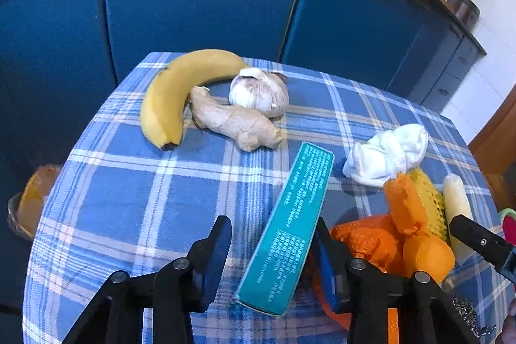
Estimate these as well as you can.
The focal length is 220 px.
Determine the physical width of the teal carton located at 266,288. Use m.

0.020 metres

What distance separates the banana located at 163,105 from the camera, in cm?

14.8 centimetres

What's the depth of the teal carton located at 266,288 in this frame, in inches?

2.8 inches

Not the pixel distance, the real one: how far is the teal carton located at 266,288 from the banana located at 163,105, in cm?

14.3 centimetres

